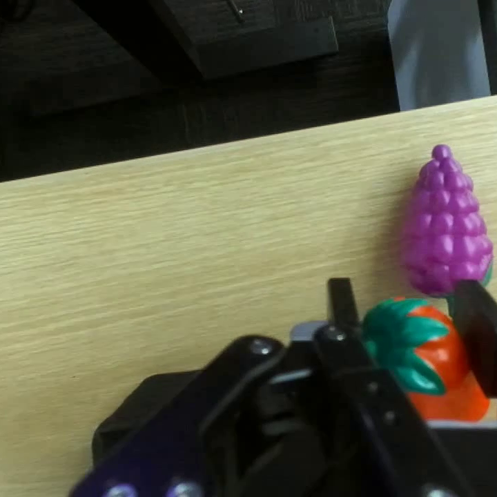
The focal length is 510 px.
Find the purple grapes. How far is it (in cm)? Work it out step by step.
Location: (444, 224)
Endpoints: (402, 233), (479, 208)
Size in the image = sqrt((479 - 402)**2 + (233 - 208)**2) = 81 px
True size ~ 3.9 cm
Depth = focal length * true size / size in the image = 510 * 3.9 / 81 = 24.6 cm
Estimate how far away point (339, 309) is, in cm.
14.2
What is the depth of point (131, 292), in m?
0.285
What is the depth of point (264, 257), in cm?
28.4
